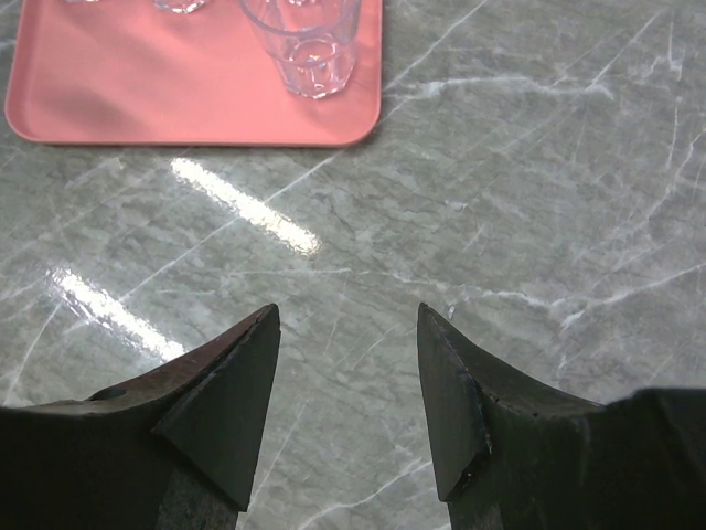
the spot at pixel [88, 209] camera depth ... 34.8 cm
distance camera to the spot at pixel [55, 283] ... 33.8 cm
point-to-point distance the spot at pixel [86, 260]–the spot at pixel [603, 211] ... 41.2 cm
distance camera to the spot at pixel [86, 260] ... 34.1 cm
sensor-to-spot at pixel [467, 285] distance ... 33.3 cm
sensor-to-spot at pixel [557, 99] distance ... 35.9 cm
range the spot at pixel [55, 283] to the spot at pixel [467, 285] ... 32.2 cm
